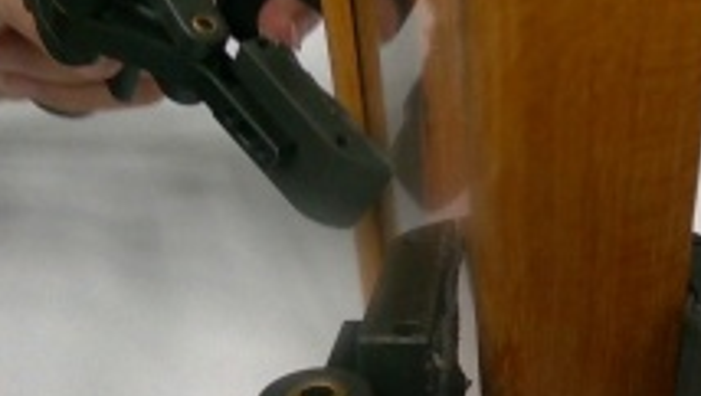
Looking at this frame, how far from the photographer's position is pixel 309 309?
0.841ft

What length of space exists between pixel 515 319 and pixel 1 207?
287 millimetres

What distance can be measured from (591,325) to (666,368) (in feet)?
0.042

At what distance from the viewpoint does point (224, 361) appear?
245 mm

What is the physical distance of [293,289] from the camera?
26.4 cm

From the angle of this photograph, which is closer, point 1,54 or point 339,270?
point 1,54

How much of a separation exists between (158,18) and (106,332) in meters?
0.144

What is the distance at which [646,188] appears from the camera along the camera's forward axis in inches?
2.72

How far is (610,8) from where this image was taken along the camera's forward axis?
0.205ft

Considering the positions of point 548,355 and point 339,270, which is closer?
point 548,355

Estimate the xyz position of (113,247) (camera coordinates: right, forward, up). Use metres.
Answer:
(-0.089, 0.291, -0.020)

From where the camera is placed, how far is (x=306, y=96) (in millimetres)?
147

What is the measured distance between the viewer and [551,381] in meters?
0.076

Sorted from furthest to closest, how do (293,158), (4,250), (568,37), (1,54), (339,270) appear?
(4,250), (339,270), (1,54), (293,158), (568,37)

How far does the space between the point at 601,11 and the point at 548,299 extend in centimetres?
3.0

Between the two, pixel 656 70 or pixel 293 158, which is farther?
pixel 293 158

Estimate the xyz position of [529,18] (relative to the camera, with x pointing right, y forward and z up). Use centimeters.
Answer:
(1.6, 6.3, 1.6)

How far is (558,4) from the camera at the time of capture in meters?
0.062

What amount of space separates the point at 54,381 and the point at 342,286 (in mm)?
98

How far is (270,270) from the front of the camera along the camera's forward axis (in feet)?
0.894

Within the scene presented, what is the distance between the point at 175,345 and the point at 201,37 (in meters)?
0.136

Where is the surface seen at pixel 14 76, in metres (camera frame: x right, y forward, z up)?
(-0.097, 0.233, 0.035)

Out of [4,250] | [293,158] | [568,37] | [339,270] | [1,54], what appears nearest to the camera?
[568,37]
